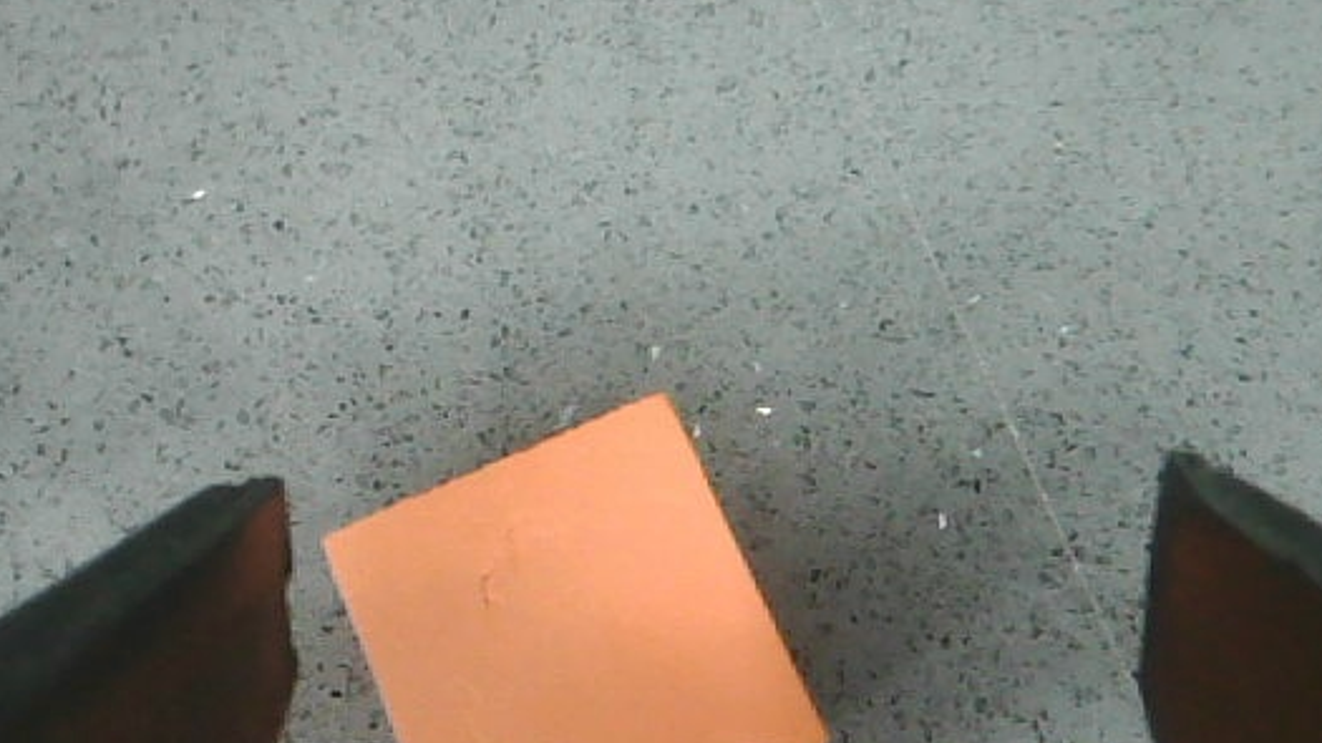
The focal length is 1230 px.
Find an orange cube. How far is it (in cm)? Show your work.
Pixel: (572, 656)
Edge pixels: (397, 740), (750, 574)
Span in the image = sqrt((750 - 397)^2 + (740 - 574)^2) = 390 px
Actual span ≈ 5.8 cm
Distance from the camera = focal length * actual span / span in the image = 1230 * 5.8 / 390 = 18.3 cm
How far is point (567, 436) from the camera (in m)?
0.203
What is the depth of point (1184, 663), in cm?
9.5
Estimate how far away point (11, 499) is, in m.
0.244
